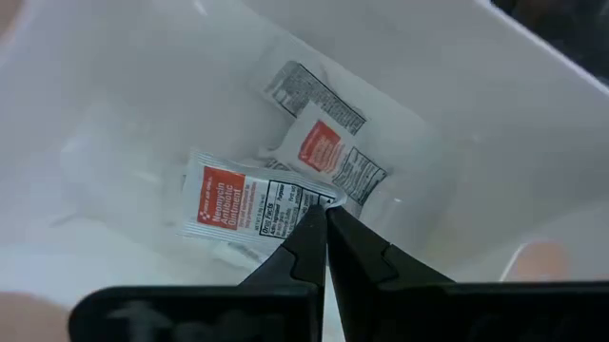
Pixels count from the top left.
<question>distance camera point (183, 163)</question>
<answer>152 mm</answer>
<question>Camera distance of the red label at (238, 205)?</question>
<answer>143 mm</answer>
<question>Estimate how far from the lens point (238, 117) is.</question>
<answer>157 mm</answer>
<question>What's the range from the camera to point (91, 117)?</question>
<answer>145 mm</answer>
<question>Assess if point (298, 57) is at a larger distance from the camera than point (465, 255).</question>
<answer>No</answer>
<question>Report the depth value at point (329, 175).</question>
<answer>157 mm</answer>
<question>How much distance lies between the red label at (238, 205) and point (183, 163), point to point?</question>
<answer>36 mm</answer>
